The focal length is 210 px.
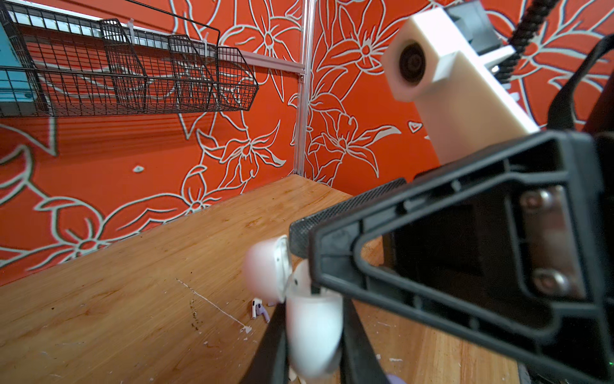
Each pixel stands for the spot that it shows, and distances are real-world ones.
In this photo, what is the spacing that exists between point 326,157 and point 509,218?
2.779 ft

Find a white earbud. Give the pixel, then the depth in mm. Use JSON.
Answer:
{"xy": [300, 277], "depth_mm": 78}

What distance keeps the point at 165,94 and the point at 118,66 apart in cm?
8.9

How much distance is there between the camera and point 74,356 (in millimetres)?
282

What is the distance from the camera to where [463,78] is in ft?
0.336

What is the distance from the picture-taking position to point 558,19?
46.8 cm

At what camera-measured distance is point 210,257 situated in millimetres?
458

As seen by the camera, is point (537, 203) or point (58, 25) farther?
point (58, 25)

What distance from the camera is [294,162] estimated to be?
972 millimetres

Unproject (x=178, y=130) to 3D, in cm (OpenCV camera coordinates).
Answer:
(-34.1, -12.9, 54.8)

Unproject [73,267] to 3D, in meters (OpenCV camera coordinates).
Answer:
(-0.450, 0.146, 0.405)

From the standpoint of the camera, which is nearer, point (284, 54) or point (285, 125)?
point (284, 54)

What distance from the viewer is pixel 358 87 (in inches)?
29.73

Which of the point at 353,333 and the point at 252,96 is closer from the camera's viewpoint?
the point at 353,333

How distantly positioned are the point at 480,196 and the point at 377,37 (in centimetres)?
76.4

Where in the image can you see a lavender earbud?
(265, 313)

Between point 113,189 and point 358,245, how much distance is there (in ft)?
1.992

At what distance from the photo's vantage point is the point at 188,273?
0.416 meters

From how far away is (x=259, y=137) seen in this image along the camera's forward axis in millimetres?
772
